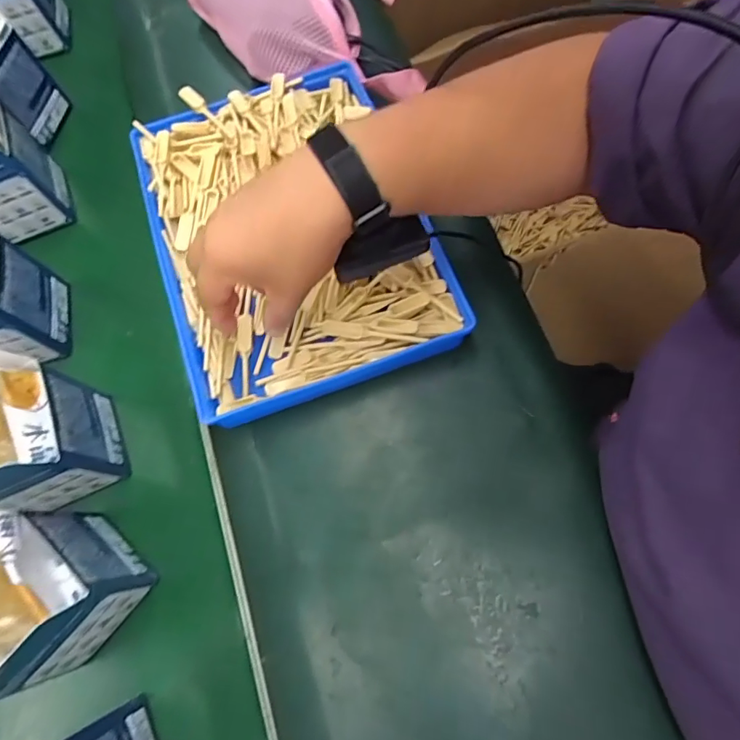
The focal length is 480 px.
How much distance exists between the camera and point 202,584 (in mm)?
398

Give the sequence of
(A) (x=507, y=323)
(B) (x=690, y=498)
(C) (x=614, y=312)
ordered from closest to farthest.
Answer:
(B) (x=690, y=498)
(A) (x=507, y=323)
(C) (x=614, y=312)

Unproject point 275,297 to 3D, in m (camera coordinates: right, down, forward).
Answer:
(-0.066, -0.050, 0.335)

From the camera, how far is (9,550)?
11.39 inches

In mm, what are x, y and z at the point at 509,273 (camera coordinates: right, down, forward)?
(131, -90, 452)

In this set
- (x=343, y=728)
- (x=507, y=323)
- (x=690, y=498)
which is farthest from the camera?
(x=507, y=323)

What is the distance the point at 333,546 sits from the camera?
1.248 ft

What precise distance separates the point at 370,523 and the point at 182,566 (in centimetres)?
16.0

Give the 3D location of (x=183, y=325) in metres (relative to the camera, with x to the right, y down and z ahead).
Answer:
(-0.160, -0.038, 0.414)

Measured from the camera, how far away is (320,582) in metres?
0.371

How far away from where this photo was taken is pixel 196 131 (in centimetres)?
46.5

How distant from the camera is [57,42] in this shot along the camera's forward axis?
57.6 cm

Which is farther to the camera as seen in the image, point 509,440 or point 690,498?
point 509,440

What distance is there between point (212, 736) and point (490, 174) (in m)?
0.455

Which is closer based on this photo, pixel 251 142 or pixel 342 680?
pixel 342 680

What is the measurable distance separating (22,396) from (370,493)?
263 millimetres

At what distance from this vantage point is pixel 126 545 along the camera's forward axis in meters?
0.385

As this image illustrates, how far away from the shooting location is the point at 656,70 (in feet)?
0.892

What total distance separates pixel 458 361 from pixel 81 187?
1.595 ft

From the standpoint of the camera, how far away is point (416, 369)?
41.7cm

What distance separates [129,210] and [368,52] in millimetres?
338

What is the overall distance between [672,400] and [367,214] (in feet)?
0.682

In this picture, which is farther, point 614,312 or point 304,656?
point 614,312
